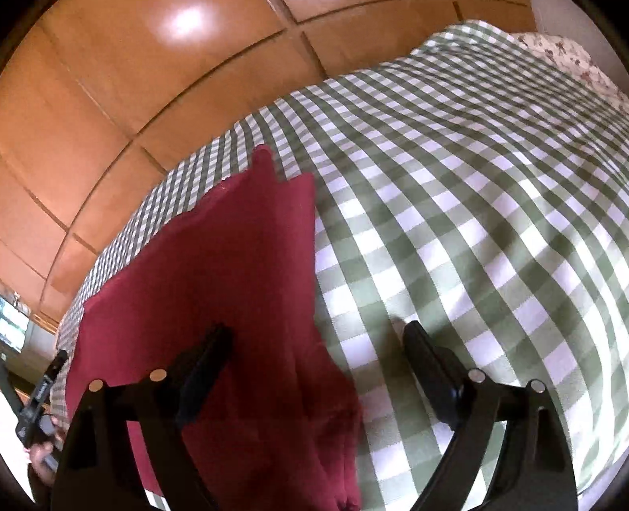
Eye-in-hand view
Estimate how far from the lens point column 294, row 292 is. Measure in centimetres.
12.8 centimetres
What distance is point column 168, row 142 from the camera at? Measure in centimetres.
42.0 centimetres
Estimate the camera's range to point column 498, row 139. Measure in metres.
0.151 metres
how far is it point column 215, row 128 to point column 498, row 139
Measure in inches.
19.1 inches
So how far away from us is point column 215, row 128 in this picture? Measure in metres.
0.429 metres
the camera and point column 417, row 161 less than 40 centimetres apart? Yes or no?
Yes
